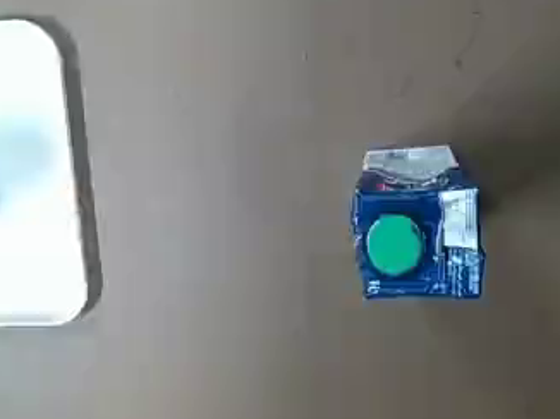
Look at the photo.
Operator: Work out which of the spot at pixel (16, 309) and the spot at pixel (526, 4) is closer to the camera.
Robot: The spot at pixel (526, 4)
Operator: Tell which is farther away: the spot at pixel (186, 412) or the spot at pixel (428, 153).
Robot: The spot at pixel (186, 412)
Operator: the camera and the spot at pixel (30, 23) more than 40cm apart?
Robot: Yep
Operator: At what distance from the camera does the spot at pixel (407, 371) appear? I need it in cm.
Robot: 59.0cm
